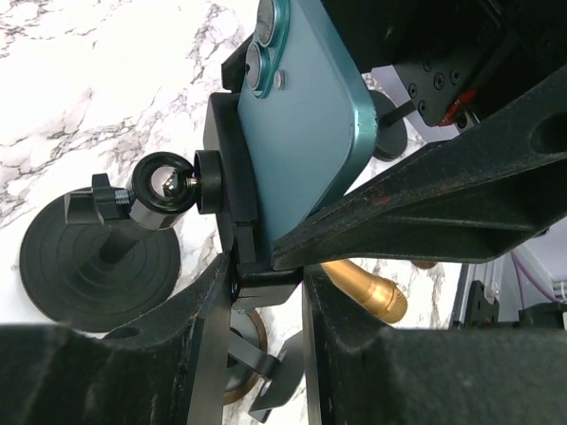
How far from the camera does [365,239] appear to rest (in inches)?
4.68

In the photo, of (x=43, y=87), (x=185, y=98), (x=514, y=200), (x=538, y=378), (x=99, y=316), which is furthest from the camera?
(x=185, y=98)

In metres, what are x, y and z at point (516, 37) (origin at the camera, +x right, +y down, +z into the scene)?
(0.070, -0.053, 0.112)

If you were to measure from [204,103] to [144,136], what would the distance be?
80 millimetres

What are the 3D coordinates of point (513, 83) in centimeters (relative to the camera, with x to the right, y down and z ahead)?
(7.7, -4.3, 12.3)

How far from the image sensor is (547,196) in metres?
0.104

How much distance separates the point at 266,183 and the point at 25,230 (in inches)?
8.86

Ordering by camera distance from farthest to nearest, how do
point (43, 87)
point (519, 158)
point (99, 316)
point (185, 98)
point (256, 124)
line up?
point (185, 98), point (43, 87), point (99, 316), point (256, 124), point (519, 158)

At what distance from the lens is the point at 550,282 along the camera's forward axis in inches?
30.78

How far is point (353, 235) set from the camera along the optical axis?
11.3 centimetres

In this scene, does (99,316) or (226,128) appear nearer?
(226,128)

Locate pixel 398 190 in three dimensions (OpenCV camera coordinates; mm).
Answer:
(29, -6, 94)

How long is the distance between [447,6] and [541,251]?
0.803 m

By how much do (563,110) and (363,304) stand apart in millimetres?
356

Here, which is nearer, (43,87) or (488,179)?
(488,179)

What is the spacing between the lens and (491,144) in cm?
8.3

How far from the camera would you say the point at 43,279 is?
10.19 inches

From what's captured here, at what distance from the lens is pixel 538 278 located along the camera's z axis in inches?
29.65

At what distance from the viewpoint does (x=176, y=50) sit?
39.0 cm

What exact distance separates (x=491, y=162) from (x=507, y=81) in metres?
0.061

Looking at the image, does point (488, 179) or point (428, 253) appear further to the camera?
point (428, 253)

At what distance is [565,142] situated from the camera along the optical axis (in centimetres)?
7.6

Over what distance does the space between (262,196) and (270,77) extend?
1.62 inches
